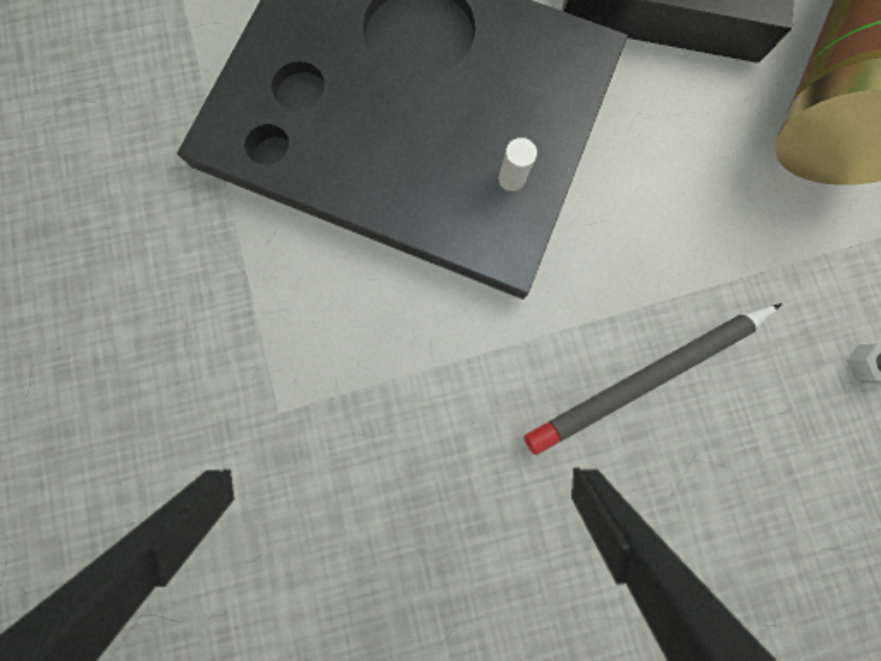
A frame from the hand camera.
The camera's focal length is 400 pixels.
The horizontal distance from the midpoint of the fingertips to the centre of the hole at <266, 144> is 14.8 centimeters.
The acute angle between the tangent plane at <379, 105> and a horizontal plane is 0 deg.
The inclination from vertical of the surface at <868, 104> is 0 deg.
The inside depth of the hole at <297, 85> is 0.6 centimeters.
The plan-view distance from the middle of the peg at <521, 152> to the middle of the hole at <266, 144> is 10.9 centimeters.
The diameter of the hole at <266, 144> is 1.9 centimeters.
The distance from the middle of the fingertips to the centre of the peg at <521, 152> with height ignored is 12.5 centimeters.
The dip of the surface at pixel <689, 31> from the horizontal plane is 90 deg.
